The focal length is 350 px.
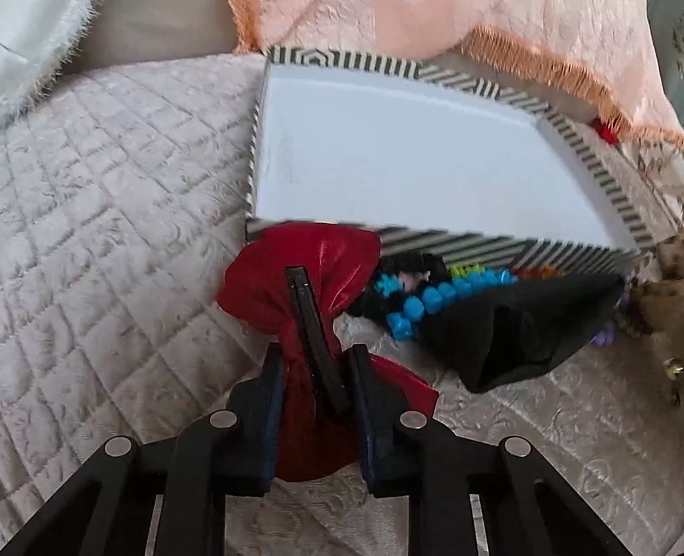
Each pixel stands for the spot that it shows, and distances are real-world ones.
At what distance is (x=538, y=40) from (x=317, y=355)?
502 millimetres

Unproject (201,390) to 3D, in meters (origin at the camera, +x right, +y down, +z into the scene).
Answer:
(-0.057, 0.047, 0.129)

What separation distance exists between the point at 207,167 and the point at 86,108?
0.602ft

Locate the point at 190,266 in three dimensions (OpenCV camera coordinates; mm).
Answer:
(-77, -6, 164)

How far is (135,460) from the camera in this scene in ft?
0.193

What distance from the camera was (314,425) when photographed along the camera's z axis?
0.099m

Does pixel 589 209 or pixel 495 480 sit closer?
pixel 495 480

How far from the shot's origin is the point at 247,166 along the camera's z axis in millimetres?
213

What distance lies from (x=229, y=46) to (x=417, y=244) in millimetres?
379

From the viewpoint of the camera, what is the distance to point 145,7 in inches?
11.31

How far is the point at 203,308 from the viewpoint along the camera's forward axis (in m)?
0.152

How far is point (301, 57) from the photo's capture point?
0.273 m

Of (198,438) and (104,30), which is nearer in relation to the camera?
(198,438)

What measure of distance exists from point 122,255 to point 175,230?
34mm

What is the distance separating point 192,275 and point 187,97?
0.651 feet

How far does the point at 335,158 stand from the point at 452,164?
3.71 inches

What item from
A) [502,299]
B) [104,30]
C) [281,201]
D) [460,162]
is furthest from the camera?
[104,30]

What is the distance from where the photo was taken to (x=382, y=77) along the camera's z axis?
0.298 metres

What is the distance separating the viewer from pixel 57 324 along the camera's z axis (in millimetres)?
130

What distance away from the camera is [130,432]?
111mm

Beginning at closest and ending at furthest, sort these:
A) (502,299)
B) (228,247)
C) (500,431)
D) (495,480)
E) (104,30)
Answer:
(495,480) < (502,299) < (500,431) < (228,247) < (104,30)

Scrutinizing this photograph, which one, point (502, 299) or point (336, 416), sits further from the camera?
point (502, 299)

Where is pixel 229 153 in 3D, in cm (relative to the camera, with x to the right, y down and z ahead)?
(-7.6, -8.6, 21.9)
